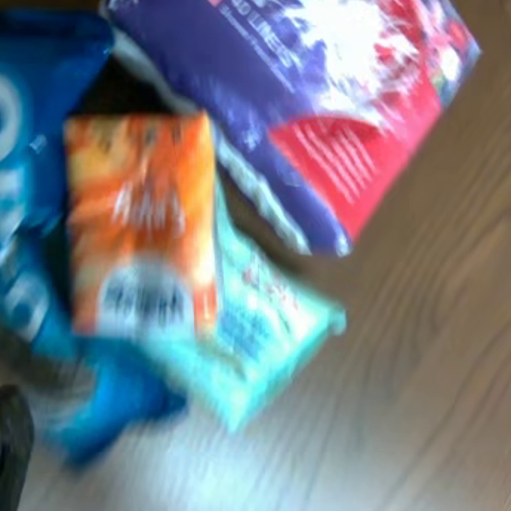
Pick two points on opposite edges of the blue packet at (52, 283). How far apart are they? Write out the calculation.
True span ≈ 17.9 cm
Endpoints: (0, 12), (87, 459)
Apparent span = sqrt((87 - 0)^2 + (459 - 12)^2) = 455 px
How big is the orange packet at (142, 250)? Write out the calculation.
True span ≈ 7.7 cm
Endpoints: (139, 116), (145, 336)
Apparent span = sqrt((145 - 139)^2 + (336 - 116)^2) = 220 px
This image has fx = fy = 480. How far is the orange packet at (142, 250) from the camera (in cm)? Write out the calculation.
Depth = focal length * true span / apparent span = 480 * 7.7 / 220 = 16.8 cm
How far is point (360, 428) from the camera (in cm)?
29.5
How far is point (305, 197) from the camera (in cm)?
19.7
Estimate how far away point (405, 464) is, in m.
0.316
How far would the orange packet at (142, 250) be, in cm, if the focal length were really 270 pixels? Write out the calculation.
Depth = focal length * true span / apparent span = 270 * 7.7 / 220 = 9.4 cm
